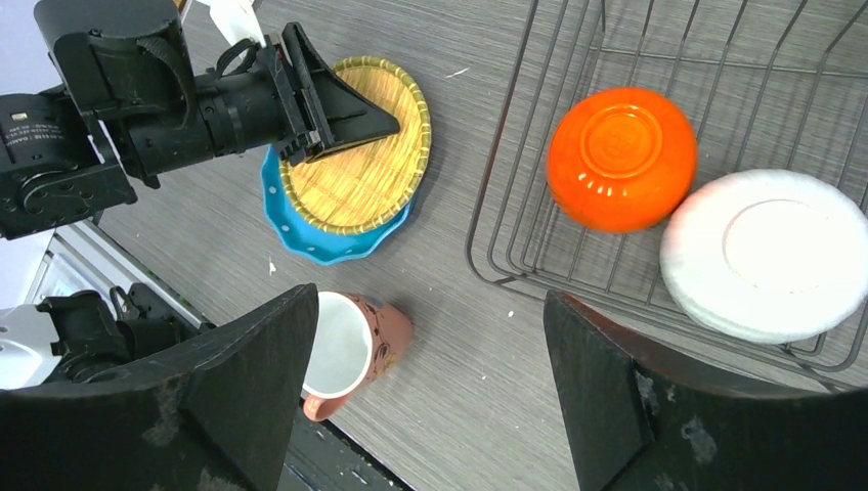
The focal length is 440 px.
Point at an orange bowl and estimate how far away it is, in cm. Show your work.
Pixel: (621, 159)
Edges: (547, 160), (697, 160)
Size in pixels = 697 − 547 = 150 px
Real size ≈ 10.2 cm
Depth = focal length × real size ÷ size in pixels = 440 × 10.2 ÷ 150 = 29.9 cm
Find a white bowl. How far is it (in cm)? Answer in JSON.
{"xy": [768, 251], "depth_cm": 25.0}
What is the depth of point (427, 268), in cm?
43.0
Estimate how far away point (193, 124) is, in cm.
31.0
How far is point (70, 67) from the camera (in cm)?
23.9
